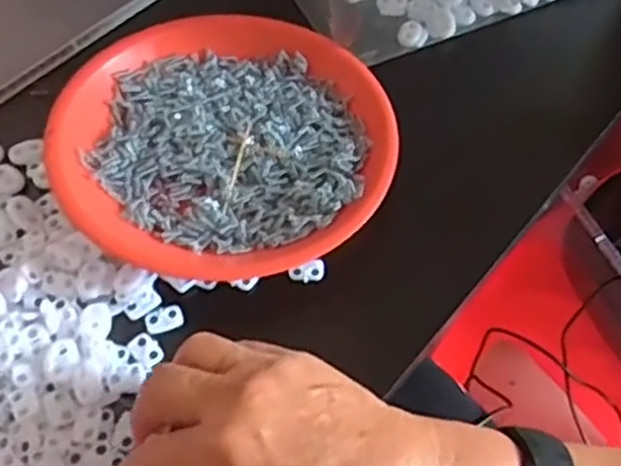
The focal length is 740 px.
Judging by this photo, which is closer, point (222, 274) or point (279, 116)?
point (222, 274)

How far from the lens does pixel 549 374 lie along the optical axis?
0.681 metres

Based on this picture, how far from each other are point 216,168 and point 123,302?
0.092 metres

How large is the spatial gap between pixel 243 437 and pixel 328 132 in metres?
0.214

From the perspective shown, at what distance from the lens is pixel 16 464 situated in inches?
14.04

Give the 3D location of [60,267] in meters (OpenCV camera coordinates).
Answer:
(-0.134, 0.018, 0.408)

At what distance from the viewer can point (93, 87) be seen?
458 mm

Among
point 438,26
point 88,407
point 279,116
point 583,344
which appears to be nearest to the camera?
point 88,407

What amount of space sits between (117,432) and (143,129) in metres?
0.178

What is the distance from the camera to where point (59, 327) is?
0.392 metres

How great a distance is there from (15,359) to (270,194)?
6.20 inches

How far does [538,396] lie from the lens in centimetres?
68.7

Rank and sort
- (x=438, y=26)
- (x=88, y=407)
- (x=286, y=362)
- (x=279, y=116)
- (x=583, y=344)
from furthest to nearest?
1. (x=583, y=344)
2. (x=438, y=26)
3. (x=279, y=116)
4. (x=88, y=407)
5. (x=286, y=362)

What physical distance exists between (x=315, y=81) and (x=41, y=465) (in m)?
0.268

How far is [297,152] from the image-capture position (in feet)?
1.444

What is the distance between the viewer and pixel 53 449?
0.360 m

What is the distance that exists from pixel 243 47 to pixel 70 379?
0.233m

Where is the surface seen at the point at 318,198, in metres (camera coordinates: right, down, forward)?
(0.005, -0.019, 0.414)

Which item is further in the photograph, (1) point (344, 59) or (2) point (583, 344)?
(2) point (583, 344)

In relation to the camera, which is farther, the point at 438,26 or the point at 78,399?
the point at 438,26

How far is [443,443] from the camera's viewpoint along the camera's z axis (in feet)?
1.028

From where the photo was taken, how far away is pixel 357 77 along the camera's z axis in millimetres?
460

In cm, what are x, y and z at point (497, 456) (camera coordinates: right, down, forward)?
(8.0, 9.6, 31.6)
